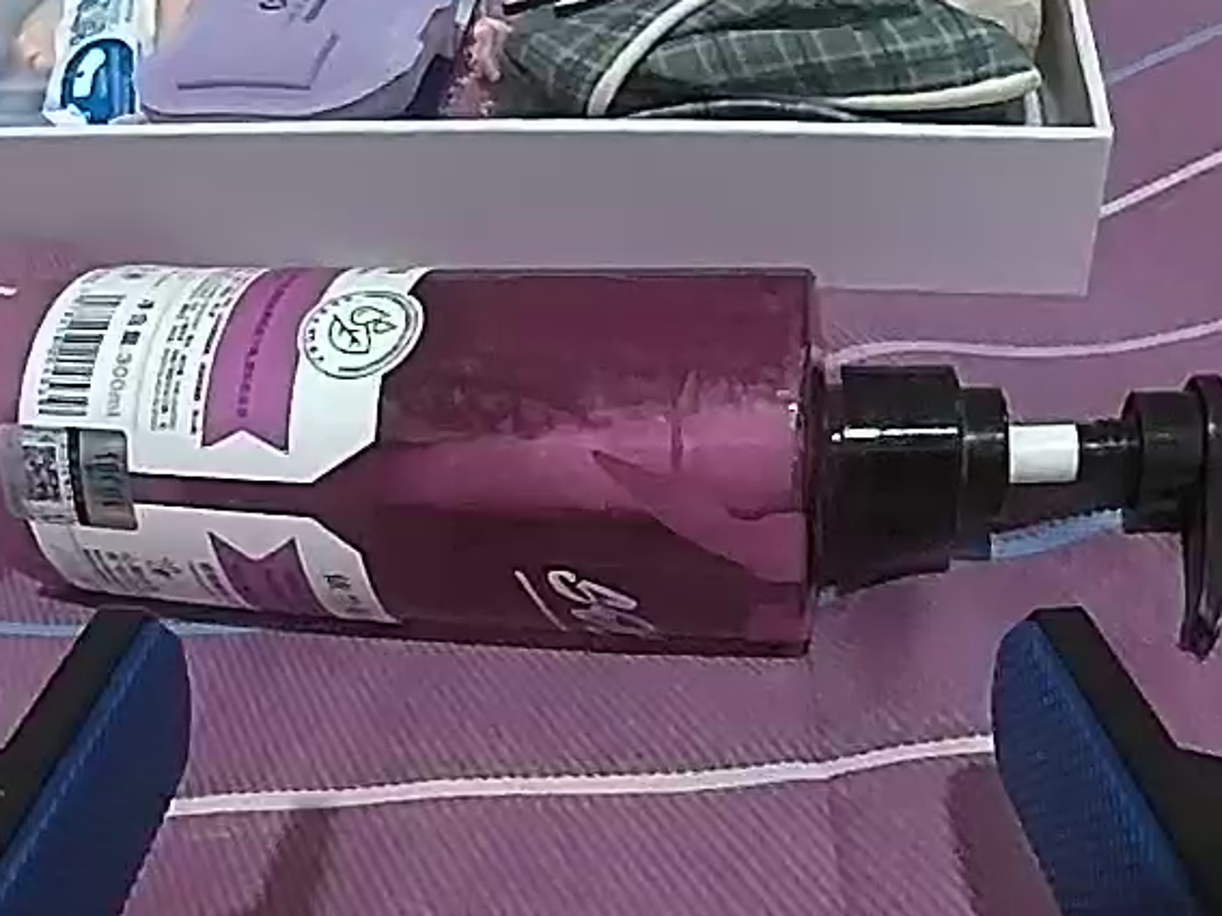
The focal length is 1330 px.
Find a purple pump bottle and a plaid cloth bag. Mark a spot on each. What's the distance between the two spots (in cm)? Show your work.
Purple pump bottle: pixel (369, 447), depth ~ 18.1 cm
Plaid cloth bag: pixel (718, 29), depth ~ 24.1 cm
Gap in the image plane ~ 8.8 cm
Depth gap = 24.1 - 18.1 = 6.0 cm
Straight-line distance = sqrt(gap in the image plane**2 + depth gap**2) = sqrt(8.8**2 + 6.0**2) = 10.7 cm
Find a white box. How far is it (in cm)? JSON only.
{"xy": [873, 203], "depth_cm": 23.7}
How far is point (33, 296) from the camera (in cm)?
20.8
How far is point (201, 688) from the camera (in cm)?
19.2
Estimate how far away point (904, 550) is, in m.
0.187
